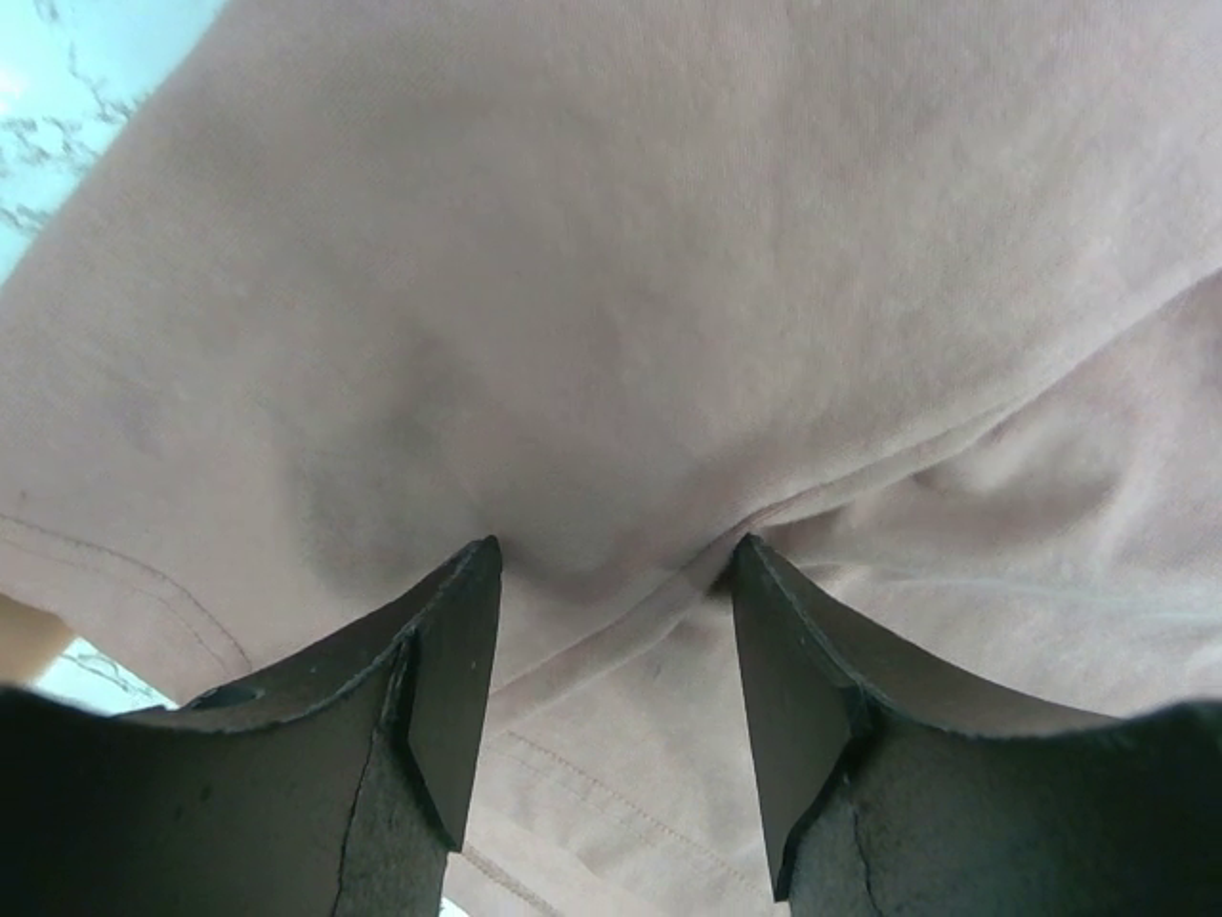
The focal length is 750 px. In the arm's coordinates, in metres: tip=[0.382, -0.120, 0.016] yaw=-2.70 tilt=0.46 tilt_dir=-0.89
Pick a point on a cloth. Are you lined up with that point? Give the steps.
Cloth: at (617, 287)
Going straight down, the gripper lands at: (613, 555)
Error right in the picture ~ 0.002 m
Error up in the picture ~ 0.054 m
Picture right, in the arm's axes = (cos(yaw), sin(yaw)) = (cos(-2.70), sin(-2.70)) = (-0.904, -0.427)
Picture up, in the arm's axes = (-sin(yaw), cos(yaw)) = (0.427, -0.904)
Move = error right * picture right + error up * picture up = 0.002 * (-0.904, -0.427) + 0.054 * (0.427, -0.904) = (0.021, -0.050) m
Goal = tip + move = (0.382, -0.120) + (0.021, -0.050) = (0.403, -0.170) m
Length of the move = sqrt(0.021**2 + (-0.050)**2) = 0.054 m
Lined up (within 0.02 m)? 0.054 >= 0.02, so no
